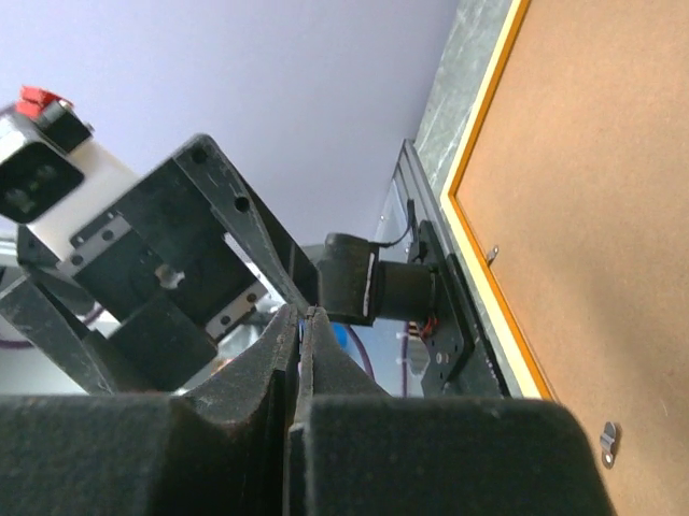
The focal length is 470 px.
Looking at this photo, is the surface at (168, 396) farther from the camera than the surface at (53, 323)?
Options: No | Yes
No
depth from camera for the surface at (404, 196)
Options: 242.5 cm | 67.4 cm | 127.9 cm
67.4 cm
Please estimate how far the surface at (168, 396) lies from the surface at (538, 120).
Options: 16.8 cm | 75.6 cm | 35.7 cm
35.7 cm
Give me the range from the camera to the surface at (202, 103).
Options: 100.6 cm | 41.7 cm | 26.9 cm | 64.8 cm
64.8 cm
